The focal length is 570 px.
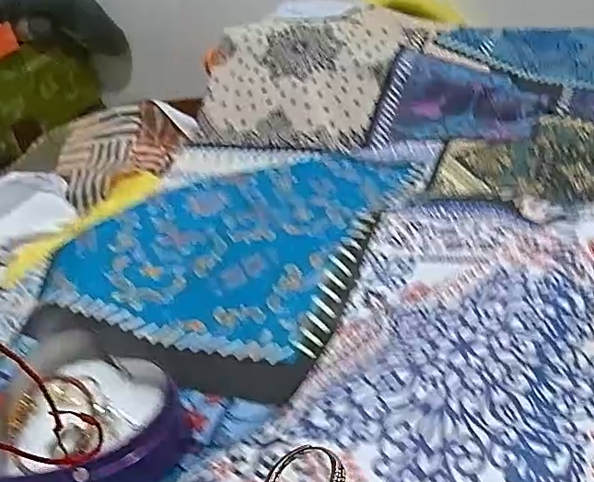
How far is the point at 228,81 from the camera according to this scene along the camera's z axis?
0.697 metres

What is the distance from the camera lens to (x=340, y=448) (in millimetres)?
190

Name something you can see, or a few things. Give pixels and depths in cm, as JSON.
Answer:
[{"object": "purple heart-shaped jewelry box", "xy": [105, 446], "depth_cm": 23.3}]

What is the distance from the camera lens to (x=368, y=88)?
2.130 ft

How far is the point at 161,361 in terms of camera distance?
1.027ft

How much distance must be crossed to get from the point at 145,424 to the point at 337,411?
0.086 meters

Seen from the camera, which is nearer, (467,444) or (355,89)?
(467,444)

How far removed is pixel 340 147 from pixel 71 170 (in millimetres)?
709

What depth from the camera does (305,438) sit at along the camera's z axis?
0.648ft

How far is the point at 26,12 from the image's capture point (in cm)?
143.3

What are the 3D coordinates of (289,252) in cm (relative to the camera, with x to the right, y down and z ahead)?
(-0.5, 0.7, 35.8)

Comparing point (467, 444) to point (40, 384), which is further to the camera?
point (40, 384)

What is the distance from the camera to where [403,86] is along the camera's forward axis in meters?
0.653

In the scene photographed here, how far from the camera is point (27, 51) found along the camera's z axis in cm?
149.3

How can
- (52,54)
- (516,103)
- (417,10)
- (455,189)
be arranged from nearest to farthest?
(455,189) → (516,103) → (417,10) → (52,54)

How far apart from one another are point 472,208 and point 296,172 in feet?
0.565

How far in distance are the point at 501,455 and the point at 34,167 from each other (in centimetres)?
117.9

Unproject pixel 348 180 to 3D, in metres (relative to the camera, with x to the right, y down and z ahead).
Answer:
(0.042, -0.050, 0.468)
